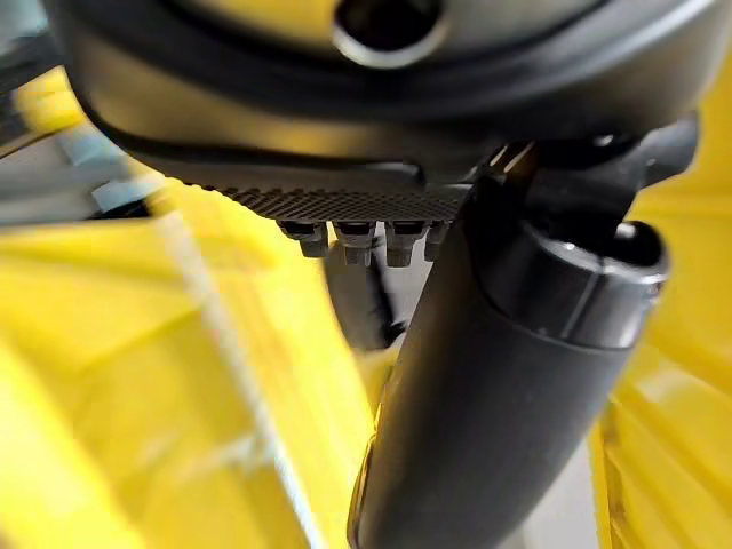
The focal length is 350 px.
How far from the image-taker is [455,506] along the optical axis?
3.35 inches

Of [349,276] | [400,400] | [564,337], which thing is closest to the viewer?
[564,337]

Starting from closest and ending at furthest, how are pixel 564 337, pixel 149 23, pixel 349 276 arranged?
pixel 149 23 → pixel 564 337 → pixel 349 276

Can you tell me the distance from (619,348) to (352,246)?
0.333 ft

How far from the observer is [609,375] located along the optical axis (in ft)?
0.227

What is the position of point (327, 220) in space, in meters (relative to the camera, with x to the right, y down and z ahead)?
(-0.016, -0.020, 0.099)

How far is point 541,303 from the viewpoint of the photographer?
6.1 cm

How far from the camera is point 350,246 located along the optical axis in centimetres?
14.4

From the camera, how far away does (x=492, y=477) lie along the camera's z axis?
79mm

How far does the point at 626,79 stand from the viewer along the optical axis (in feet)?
0.153

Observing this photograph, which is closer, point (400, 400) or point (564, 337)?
point (564, 337)

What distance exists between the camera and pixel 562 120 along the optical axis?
0.051 metres

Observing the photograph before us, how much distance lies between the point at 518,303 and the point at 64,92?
35.5cm

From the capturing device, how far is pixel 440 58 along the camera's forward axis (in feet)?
0.154

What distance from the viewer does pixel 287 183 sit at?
0.226 feet

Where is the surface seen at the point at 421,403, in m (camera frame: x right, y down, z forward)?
(0.009, 0.027, 0.081)

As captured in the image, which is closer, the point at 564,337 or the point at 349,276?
the point at 564,337

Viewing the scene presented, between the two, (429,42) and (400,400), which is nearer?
(429,42)

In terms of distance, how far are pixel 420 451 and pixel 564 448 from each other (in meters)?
0.032

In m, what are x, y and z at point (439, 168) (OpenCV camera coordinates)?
(0.010, -0.022, 0.063)

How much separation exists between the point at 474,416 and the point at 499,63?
65mm

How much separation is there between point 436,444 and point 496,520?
0.085 ft

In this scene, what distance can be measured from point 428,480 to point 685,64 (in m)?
0.092
